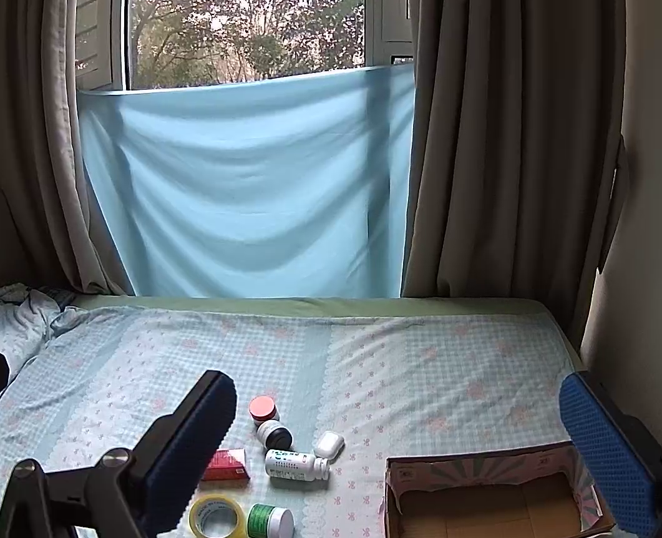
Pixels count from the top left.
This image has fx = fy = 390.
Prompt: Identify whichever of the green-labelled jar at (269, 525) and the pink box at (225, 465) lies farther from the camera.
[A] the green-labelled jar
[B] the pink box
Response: B

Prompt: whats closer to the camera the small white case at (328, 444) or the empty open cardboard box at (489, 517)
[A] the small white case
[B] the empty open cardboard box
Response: B

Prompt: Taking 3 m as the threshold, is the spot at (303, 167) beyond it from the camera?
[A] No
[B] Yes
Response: A

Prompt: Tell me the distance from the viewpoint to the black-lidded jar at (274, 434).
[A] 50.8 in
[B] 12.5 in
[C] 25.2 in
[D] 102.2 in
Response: C

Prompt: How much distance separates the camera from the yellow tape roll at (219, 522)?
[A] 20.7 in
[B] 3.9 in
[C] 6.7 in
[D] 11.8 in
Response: A

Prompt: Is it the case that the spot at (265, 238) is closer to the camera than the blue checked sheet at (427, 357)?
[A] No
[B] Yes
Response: A

